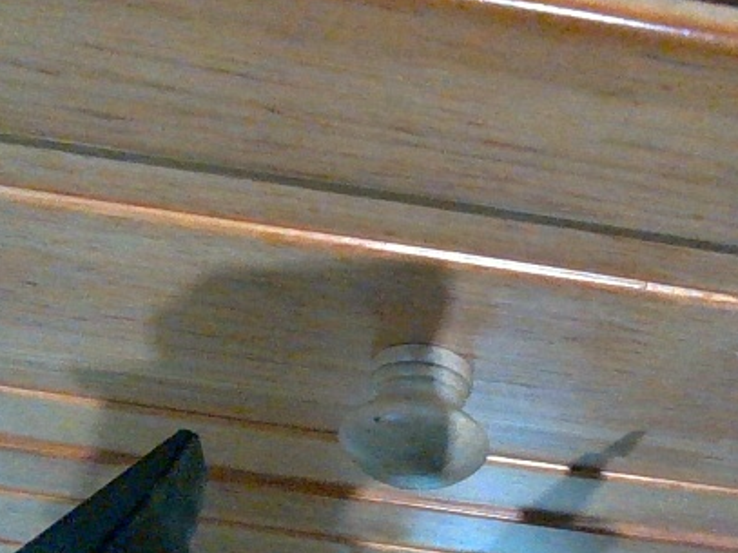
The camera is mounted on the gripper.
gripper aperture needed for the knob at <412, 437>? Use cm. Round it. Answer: approx. 2 centimeters
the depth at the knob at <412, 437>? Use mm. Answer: approx. 112 millimeters
